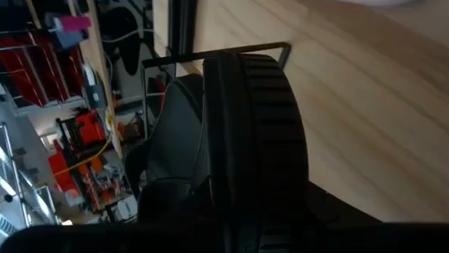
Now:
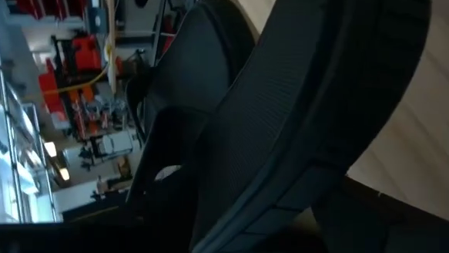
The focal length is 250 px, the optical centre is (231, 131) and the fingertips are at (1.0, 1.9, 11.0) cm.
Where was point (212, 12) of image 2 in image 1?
[185, 87]
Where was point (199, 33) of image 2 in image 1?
[179, 106]
